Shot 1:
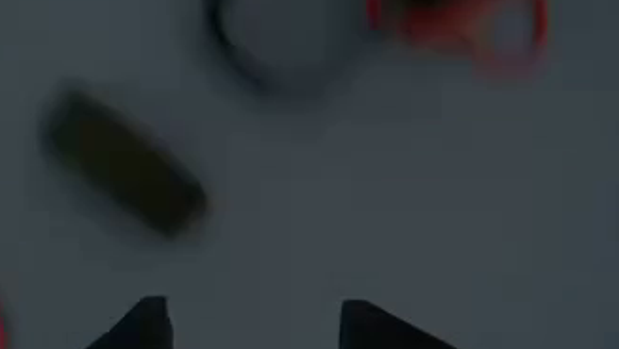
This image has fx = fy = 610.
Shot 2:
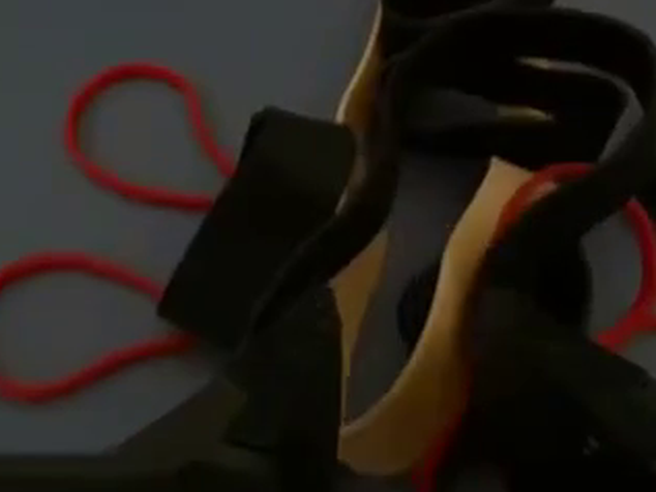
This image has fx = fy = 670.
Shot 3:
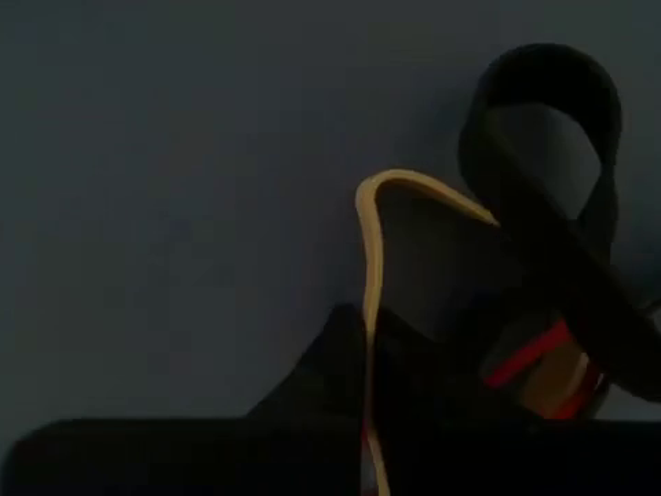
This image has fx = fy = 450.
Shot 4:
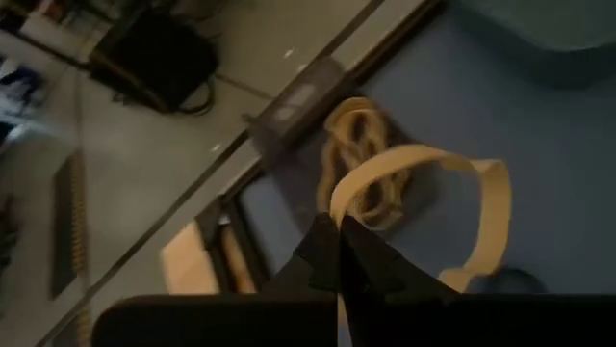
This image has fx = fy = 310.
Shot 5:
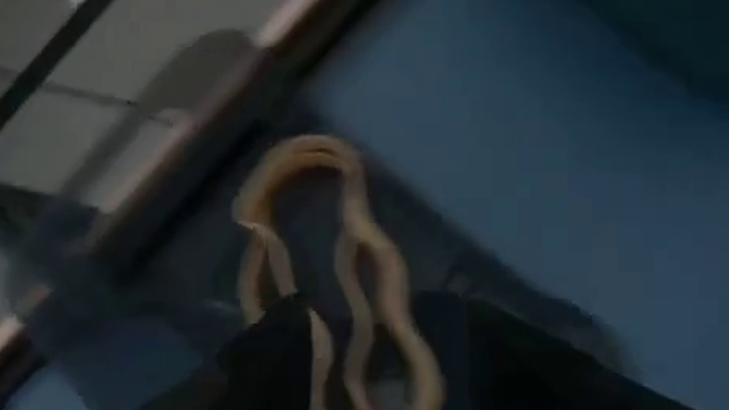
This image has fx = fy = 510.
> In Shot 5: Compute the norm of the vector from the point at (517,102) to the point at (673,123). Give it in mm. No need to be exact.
Roughly 69 mm in a straight line.
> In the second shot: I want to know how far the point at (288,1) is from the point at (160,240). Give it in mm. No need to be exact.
Best guess: 84 mm.
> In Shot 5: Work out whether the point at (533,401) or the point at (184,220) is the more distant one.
The point at (184,220) sits farther back.
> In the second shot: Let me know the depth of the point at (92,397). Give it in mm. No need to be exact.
That's 133 mm.
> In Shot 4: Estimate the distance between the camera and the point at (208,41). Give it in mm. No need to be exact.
Somewhere near 2276 mm.
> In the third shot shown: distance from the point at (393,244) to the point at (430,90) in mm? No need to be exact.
Best guess: 37 mm.
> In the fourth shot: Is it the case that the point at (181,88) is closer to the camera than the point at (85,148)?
Yes
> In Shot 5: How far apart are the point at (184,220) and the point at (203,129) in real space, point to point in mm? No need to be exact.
It comes to 50 mm.
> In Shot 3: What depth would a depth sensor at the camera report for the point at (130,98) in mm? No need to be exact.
103 mm or so.
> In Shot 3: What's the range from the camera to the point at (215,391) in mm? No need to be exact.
Roughly 124 mm from the viewpoint.
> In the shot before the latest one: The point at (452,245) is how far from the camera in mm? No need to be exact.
Approximately 300 mm.
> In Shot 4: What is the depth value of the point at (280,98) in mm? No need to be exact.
I'd estimate 393 mm.
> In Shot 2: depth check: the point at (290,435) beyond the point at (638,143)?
No
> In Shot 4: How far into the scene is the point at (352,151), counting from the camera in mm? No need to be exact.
It's roughly 359 mm from the lens.
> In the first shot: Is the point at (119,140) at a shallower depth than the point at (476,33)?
Yes
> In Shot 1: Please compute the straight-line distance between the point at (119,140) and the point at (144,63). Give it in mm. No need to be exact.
Approximately 33 mm.
